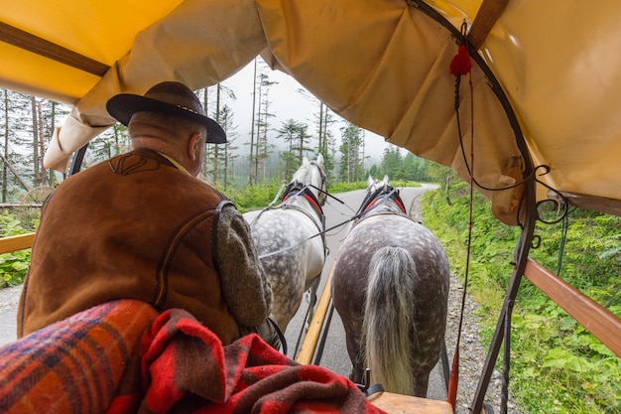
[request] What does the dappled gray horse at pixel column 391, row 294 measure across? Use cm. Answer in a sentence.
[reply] That'd be about 56 centimeters.
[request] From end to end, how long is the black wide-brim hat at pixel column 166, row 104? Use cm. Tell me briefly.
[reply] Maybe 38 centimeters.
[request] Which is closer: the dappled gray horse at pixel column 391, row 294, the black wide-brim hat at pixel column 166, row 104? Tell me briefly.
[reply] The black wide-brim hat.
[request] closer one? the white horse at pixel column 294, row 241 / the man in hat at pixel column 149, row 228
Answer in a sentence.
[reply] The man in hat is the nearer one.
